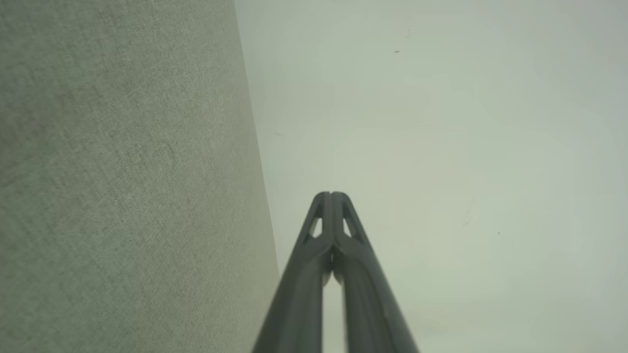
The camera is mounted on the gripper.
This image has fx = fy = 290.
- Is the spot at pixel (194, 121) further away from the camera than the spot at pixel (432, 49)? Format: JSON
- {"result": false}
- Which one's further back, the spot at pixel (194, 201) or the spot at pixel (224, 242)? Format: JSON
- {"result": "spot at pixel (224, 242)"}
- Say the depth of the spot at pixel (429, 42). I need it in centimeters. Format: JSON
- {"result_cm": 52.7}
- I'd like the distance from the camera to the spot at pixel (305, 202). I need it in centimeters. Format: JSON
- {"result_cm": 72.4}
- is the spot at pixel (424, 226) closer than 49 centimetres to the camera
Format: JSON
- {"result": false}
- Not the pixel distance, the real one: how far is the spot at pixel (305, 202) from the spot at pixel (432, 49)? I need it in centimeters. Format: JSON
- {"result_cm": 43.1}
